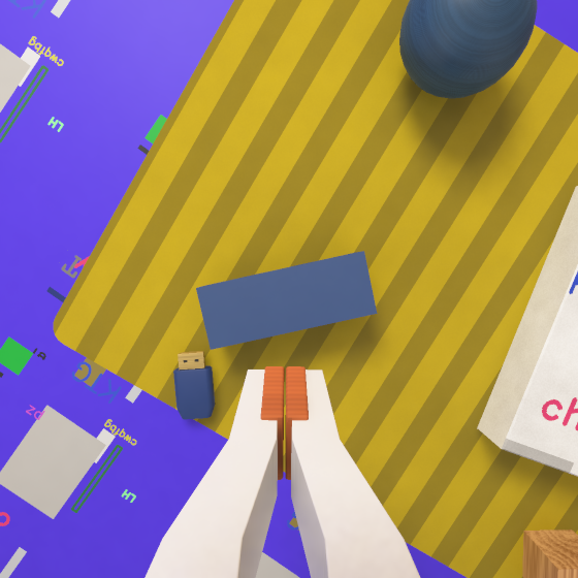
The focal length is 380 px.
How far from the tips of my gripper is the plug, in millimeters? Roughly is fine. 98 millimetres
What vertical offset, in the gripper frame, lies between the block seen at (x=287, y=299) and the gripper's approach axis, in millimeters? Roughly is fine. up by 2 millimetres
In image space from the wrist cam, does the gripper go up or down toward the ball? up
